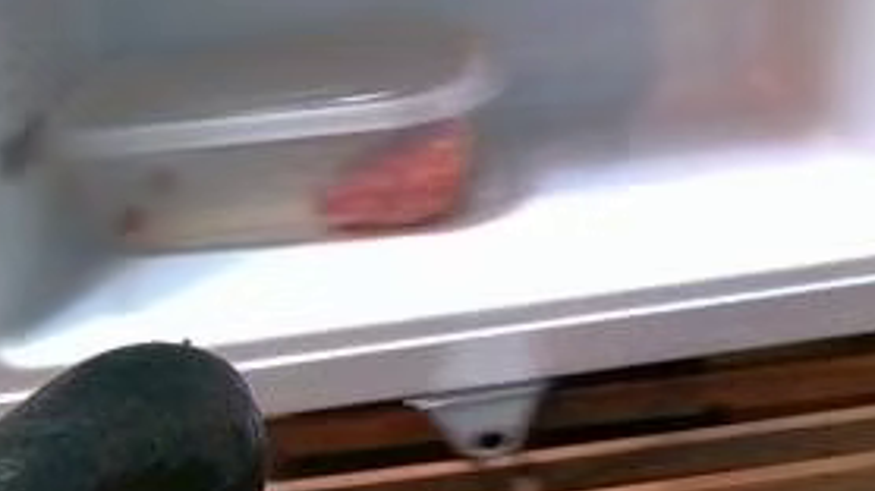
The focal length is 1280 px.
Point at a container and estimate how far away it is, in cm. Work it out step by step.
Location: (322, 136)
Opposite edges: (59, 164), (472, 118)
Size in pixels = √((472 - 59)² + (164 - 118)²) = 416 px
Real size ≈ 17.0 cm
Depth = focal length × real size / size in pixels = 1280 × 17.0 / 416 = 52.3 cm
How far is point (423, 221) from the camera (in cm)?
54.1
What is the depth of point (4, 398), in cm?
46.8
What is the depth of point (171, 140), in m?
0.51
